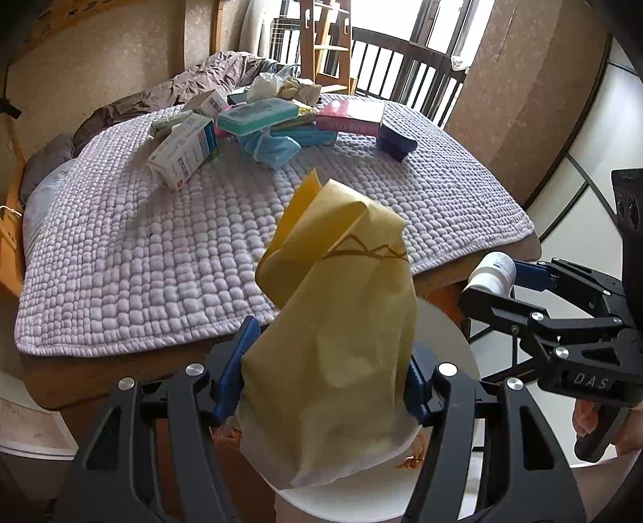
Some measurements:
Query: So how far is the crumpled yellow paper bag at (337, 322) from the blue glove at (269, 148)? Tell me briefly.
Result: Straight line: 7.6 inches.
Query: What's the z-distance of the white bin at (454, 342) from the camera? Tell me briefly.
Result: 10.0 inches from the camera.
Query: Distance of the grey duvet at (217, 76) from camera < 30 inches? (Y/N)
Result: N
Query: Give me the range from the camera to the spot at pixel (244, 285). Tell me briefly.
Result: Estimated at 6.2 inches.
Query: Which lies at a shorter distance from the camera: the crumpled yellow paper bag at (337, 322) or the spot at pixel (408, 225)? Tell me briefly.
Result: The crumpled yellow paper bag at (337, 322) is in front.
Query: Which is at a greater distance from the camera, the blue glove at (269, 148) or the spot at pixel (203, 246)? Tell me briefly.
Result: The blue glove at (269, 148) lies farther out.
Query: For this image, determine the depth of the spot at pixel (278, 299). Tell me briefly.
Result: Depth: 3.9 inches.
